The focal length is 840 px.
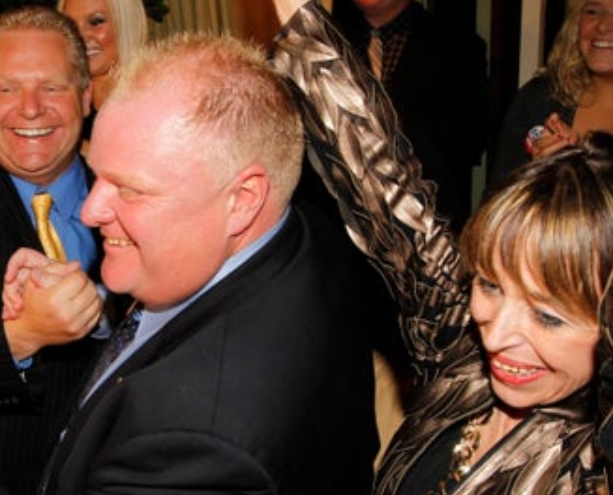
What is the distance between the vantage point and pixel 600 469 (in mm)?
1181

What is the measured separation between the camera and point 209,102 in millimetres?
1281

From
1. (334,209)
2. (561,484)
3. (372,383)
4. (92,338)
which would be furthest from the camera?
(334,209)

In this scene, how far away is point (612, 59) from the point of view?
270 cm

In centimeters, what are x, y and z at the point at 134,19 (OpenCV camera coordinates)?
(-65, -85, 317)

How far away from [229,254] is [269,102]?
254 millimetres

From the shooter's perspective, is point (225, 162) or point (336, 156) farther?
point (336, 156)

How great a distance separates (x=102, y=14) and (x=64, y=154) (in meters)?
1.18

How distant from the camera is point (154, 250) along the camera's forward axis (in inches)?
50.8

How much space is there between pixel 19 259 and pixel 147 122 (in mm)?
597

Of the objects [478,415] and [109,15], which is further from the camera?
[109,15]

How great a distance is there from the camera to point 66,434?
1402 mm

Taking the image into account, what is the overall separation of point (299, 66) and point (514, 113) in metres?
1.61

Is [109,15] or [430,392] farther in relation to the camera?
[109,15]

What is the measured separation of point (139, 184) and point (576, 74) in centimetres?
199

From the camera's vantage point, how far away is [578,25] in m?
2.85

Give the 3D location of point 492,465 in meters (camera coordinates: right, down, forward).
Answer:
(0.28, 0.33, 1.26)

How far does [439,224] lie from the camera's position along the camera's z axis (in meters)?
1.55

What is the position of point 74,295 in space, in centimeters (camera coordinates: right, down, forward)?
(-44, 9, 158)

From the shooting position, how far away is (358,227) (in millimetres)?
1602

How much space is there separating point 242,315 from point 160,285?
0.17 metres

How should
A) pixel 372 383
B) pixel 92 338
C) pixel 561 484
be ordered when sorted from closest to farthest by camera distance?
pixel 561 484, pixel 372 383, pixel 92 338

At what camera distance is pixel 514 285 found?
4.07 feet
